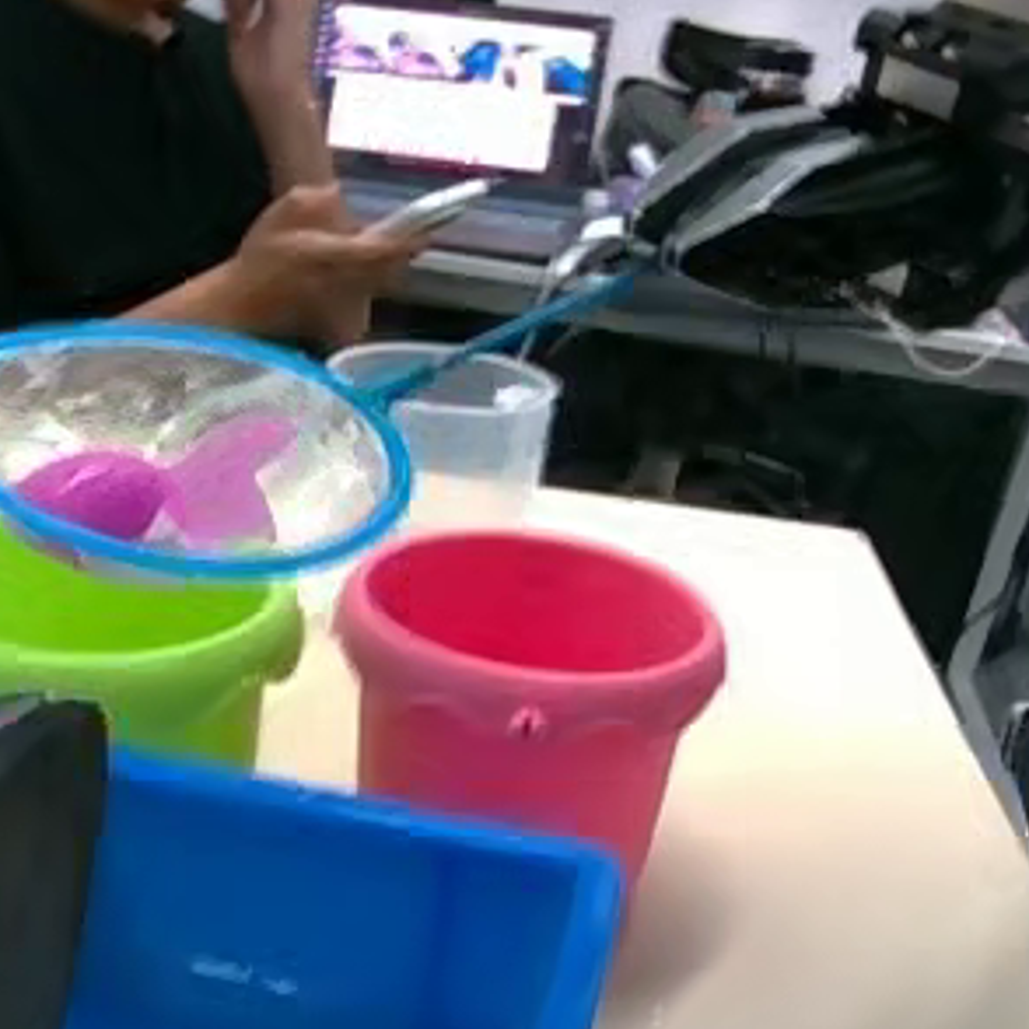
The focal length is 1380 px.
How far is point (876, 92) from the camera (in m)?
0.312
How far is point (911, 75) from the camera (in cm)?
30.3
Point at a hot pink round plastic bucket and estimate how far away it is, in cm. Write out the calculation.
Location: (470, 712)
Edge pixels: (337, 621), (680, 732)
Span in the image = √((680 - 337)² + (732 - 621)²) = 361 px
Actual span ≈ 9.8 cm
Depth = focal length × actual span / span in the image = 1380 × 9.8 / 361 = 37.5 cm
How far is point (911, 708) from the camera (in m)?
0.579
